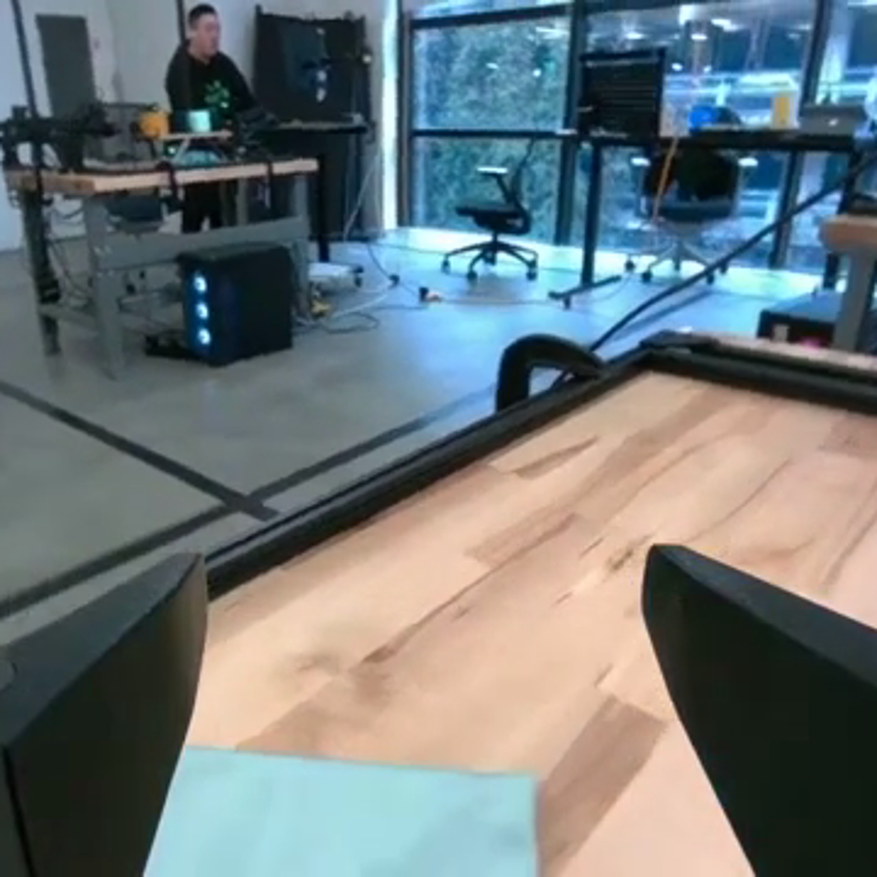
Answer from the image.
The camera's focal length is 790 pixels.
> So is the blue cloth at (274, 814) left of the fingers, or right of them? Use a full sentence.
Relative to the end effector, the blue cloth at (274, 814) falls on the left.
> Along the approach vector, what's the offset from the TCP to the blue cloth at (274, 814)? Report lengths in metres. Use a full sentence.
The forward distance from the fingertips along the approach axis to the blue cloth at (274, 814) is 0.133 m.
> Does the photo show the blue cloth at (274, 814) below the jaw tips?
Yes.
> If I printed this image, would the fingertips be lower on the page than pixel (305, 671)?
No.
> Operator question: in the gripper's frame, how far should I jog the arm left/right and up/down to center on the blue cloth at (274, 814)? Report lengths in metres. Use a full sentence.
To center the blue cloth at (274, 814) on the tool axis, the gripper moves 0.039 m to the left and 0.176 m down.
